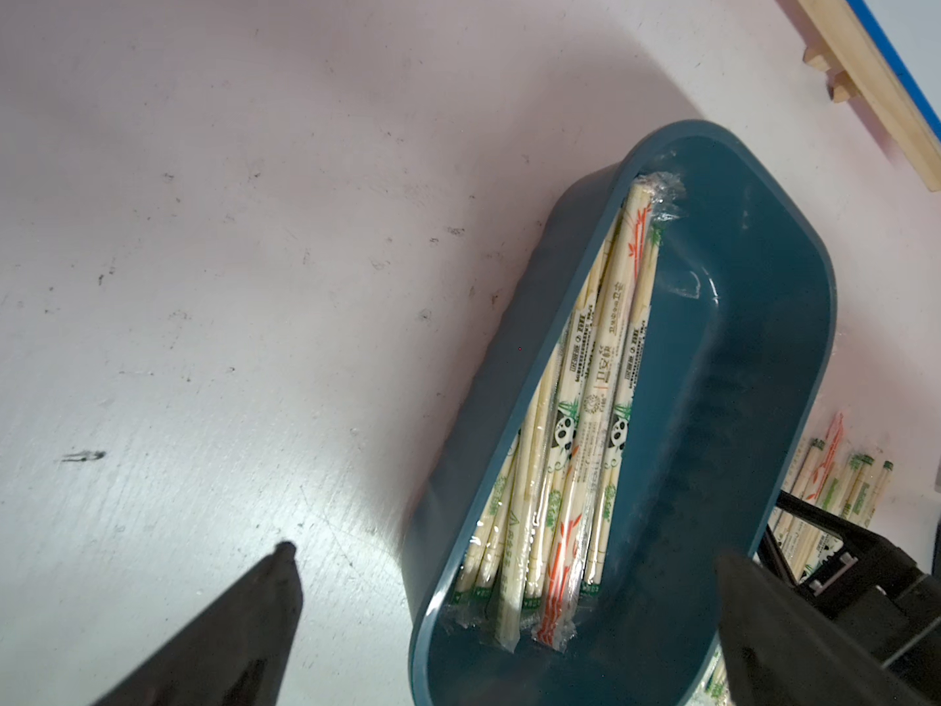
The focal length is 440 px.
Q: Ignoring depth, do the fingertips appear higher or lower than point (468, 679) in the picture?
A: higher
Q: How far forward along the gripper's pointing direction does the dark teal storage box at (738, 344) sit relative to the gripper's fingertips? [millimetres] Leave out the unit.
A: 171
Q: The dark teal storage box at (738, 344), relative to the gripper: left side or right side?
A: right
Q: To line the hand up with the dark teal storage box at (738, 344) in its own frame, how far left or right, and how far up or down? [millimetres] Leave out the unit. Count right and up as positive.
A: 143, -38
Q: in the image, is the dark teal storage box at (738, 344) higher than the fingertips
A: yes
